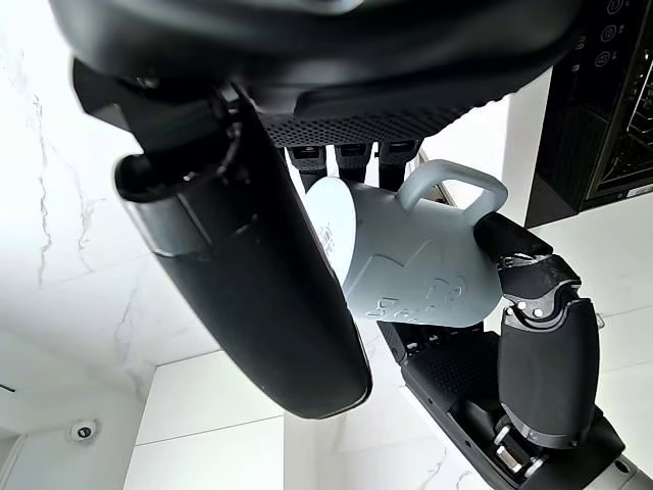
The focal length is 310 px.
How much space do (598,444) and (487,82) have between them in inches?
8.30

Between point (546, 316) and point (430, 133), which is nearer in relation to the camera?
point (430, 133)

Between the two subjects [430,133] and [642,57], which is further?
[642,57]

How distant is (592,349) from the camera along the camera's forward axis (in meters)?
0.15

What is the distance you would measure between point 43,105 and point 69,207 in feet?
1.03

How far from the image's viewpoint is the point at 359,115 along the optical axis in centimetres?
6.4

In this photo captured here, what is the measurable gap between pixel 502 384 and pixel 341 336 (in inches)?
5.42

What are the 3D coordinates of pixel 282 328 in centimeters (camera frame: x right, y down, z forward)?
(-1.0, 1.6, 6.9)

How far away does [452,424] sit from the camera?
0.632 feet

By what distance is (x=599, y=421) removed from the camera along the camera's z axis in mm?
175

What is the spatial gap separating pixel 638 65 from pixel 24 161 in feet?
4.35

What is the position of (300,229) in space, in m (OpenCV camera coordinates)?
(-0.005, -0.005, 0.064)

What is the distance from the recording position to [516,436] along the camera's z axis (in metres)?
0.17

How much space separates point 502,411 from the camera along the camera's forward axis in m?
0.18

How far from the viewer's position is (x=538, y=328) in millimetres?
154

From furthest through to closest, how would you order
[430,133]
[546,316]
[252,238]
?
[546,316], [430,133], [252,238]

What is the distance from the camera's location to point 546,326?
0.15 metres

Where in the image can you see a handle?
(454,184)
